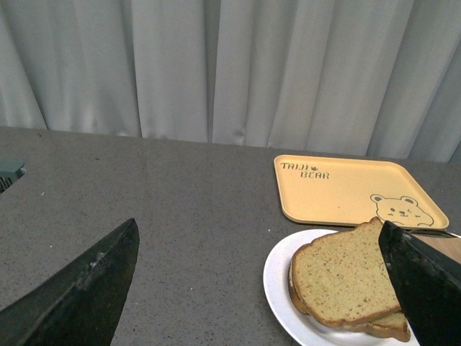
How distant is the plate at pixel (305, 329) from the gripper fingertips? Report lengths in mm. Answer in a sentence.
The separation between the fingertips and the plate at pixel (305, 329) measures 290 mm.

How do I reposition the tool tip sideways and up or down so it's aimed at the slice at pixel (341, 282)? Report lengths in mm. Answer in a sentence.
Before approaching the slice at pixel (341, 282), the arm must first move 125 mm to the right and 216 mm down.

Give the along-axis distance from the fingertip plane to the slice at pixel (341, 282). Report lengths in mm. Answer in a sentence.
The remaining forward travel before the fingers are even with the slice at pixel (341, 282) is 155 mm.

